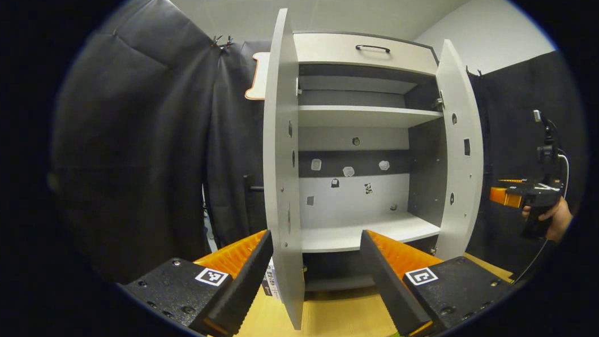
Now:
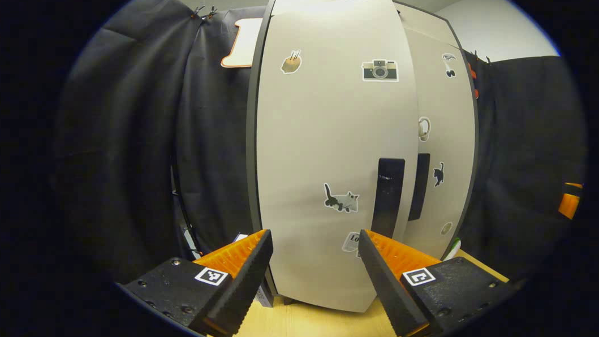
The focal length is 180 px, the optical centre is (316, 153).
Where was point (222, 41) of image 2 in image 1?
[243, 74]
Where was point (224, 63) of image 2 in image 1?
[247, 95]
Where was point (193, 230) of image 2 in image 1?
[219, 239]
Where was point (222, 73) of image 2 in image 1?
[246, 104]
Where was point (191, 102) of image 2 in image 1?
[219, 128]
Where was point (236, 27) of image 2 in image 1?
[254, 61]
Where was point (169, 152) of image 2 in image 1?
[201, 171]
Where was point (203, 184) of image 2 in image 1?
[231, 199]
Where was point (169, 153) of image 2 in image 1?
[201, 172]
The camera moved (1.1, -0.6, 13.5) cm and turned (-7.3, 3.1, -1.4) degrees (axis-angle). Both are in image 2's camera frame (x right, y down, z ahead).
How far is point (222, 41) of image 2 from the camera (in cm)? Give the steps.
Same point in image 1: (243, 74)
Lens distortion: too large to triangulate
Depth by eye ≈ 55.7 cm
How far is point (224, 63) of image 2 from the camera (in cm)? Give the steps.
Same point in image 1: (247, 95)
Lens distortion: too large to triangulate
Depth by eye ≈ 56.0 cm
